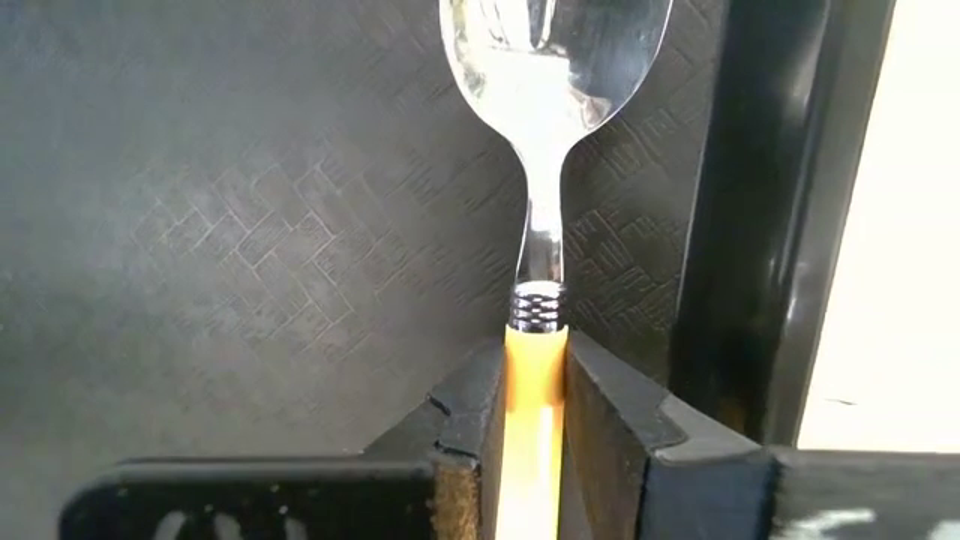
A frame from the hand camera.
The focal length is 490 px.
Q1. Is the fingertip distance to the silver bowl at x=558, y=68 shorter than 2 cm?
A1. No.

